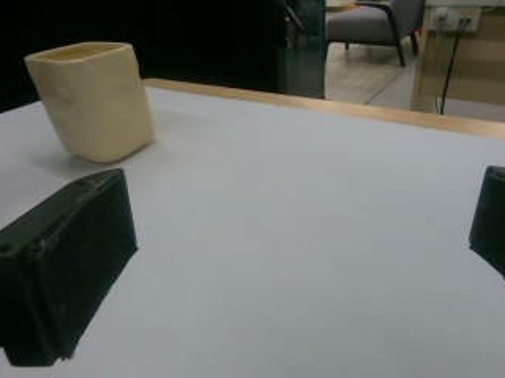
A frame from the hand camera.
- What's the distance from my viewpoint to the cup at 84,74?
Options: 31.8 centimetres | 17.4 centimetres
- 31.8 centimetres
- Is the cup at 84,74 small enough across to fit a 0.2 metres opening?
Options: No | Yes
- Yes
